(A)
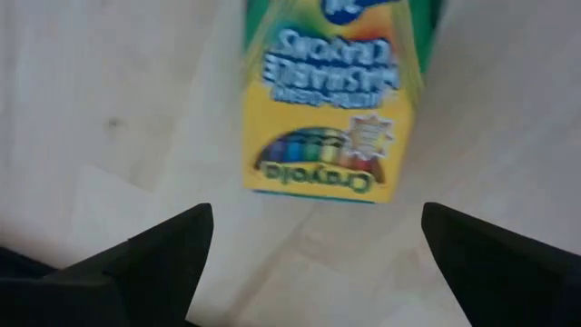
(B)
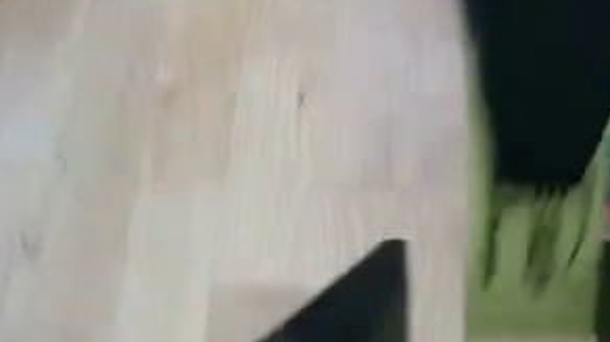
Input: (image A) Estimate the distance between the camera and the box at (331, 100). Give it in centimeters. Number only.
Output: 11.8
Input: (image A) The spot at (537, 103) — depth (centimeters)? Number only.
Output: 13.7
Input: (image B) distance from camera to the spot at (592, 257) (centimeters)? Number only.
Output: 9.8
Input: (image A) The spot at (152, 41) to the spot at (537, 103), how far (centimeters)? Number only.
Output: 18.6
